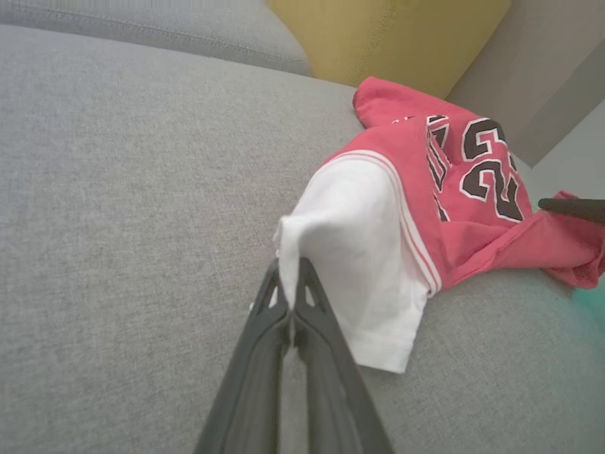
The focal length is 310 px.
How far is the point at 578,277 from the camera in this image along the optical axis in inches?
10.80

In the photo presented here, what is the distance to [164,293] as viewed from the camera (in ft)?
0.414

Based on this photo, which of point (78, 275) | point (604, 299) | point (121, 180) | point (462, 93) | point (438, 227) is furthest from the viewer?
point (462, 93)

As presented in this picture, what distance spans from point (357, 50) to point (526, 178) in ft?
1.189

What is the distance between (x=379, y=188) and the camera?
12.9 cm

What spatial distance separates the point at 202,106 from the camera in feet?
0.754

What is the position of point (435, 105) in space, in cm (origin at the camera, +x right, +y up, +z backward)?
(12.9, 11.8, -30.6)

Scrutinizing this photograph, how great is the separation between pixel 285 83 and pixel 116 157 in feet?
0.734

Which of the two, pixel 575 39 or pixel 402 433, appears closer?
pixel 402 433

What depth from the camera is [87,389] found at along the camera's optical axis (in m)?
0.096

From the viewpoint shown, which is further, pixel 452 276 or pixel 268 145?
pixel 268 145

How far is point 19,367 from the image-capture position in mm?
92

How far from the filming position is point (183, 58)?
11.41 inches

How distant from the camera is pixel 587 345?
25.1 centimetres

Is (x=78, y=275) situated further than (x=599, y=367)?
No

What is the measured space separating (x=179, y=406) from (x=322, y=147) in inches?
8.16

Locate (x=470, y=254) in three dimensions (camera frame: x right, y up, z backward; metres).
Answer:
(0.114, -0.019, -0.211)

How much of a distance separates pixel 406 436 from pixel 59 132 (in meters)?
0.233

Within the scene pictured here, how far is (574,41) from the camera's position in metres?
0.564

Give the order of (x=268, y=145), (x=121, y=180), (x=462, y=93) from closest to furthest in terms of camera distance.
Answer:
(x=121, y=180) → (x=268, y=145) → (x=462, y=93)

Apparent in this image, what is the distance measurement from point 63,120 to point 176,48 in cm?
35.3

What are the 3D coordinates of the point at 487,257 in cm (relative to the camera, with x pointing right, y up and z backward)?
(12.5, -2.1, -21.1)

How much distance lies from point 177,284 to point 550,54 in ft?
2.588
